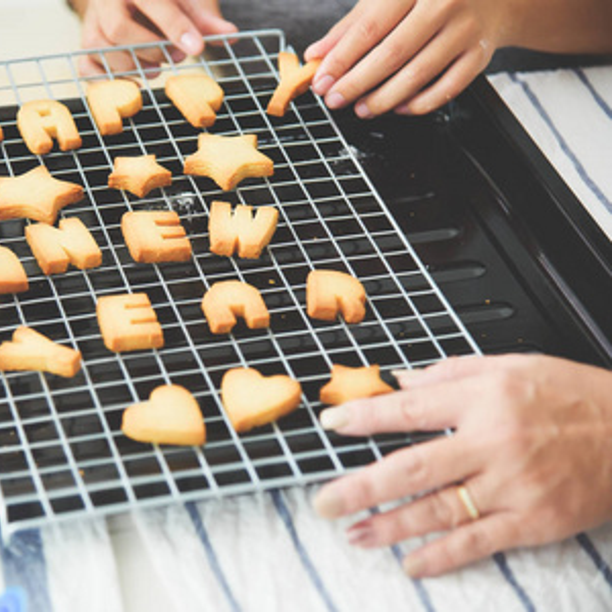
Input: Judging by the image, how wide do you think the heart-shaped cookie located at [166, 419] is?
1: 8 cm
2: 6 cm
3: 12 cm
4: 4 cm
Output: 4
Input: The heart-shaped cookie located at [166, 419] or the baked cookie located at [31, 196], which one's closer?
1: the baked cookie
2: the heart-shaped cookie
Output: 2
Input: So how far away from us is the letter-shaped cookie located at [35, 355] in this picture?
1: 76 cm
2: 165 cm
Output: 1
